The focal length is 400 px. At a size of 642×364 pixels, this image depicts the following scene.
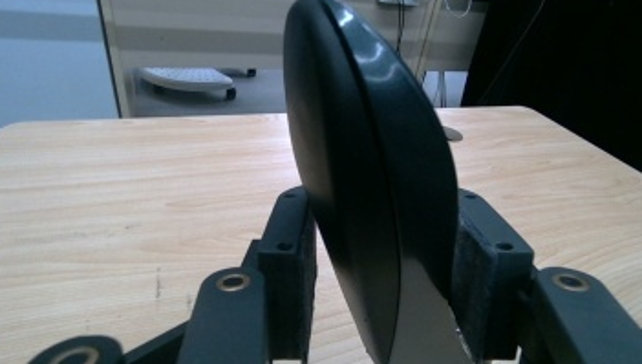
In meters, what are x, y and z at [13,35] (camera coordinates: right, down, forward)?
(-0.854, -0.406, 1.144)

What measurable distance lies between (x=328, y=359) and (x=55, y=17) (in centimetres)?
131.0

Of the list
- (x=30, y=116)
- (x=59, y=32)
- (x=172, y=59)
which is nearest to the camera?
(x=59, y=32)

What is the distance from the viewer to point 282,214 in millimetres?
91

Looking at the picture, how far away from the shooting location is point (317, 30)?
0.07 metres

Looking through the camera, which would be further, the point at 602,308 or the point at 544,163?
the point at 544,163

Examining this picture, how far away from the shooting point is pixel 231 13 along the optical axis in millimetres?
1425

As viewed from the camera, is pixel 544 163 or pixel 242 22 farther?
pixel 242 22

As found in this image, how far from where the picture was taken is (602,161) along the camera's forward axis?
575 mm

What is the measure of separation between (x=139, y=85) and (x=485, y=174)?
6.233 ft

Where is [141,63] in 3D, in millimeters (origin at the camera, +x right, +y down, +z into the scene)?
(-611, -406, 1390)

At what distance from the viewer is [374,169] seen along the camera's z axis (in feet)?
0.23

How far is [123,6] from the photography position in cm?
126.4

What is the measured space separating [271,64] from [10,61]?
0.83 metres

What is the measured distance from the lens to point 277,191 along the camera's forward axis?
414 millimetres

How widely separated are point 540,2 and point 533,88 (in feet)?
1.05

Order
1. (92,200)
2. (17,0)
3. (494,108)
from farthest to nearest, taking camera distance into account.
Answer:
(17,0)
(494,108)
(92,200)

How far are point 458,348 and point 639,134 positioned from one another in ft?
5.10

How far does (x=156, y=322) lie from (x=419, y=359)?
0.24 metres

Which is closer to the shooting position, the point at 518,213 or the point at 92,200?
the point at 92,200

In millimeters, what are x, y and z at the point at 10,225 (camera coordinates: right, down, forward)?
(-252, 36, 328)

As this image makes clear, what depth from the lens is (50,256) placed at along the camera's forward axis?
307 millimetres

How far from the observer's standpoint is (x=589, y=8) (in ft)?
4.43
